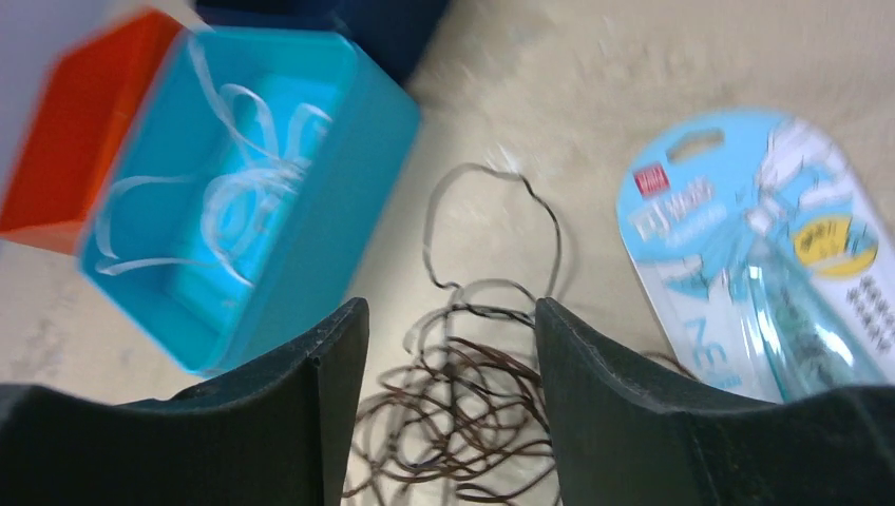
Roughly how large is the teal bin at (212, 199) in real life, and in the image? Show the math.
Actual size: about 18.2 cm
Edges: (173, 356), (317, 33)
Size in the image = sqrt((317 - 173)^2 + (356 - 33)^2) = 354 px
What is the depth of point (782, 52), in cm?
18.4
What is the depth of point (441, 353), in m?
0.221
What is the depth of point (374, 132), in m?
0.239
